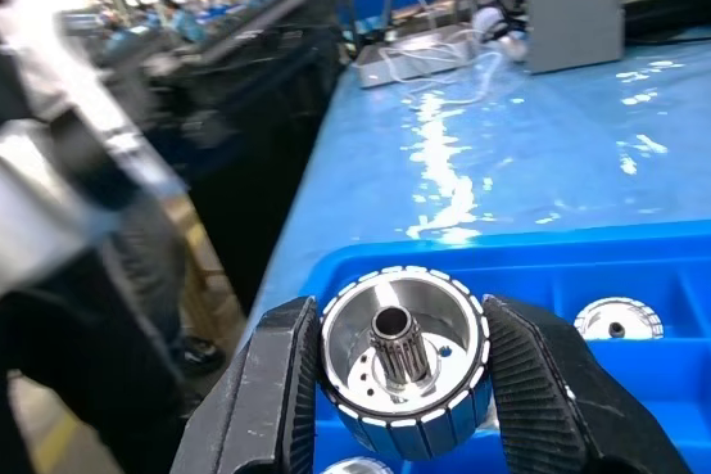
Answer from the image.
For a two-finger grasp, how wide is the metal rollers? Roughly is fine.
29 mm.
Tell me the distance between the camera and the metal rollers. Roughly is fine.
88 mm.
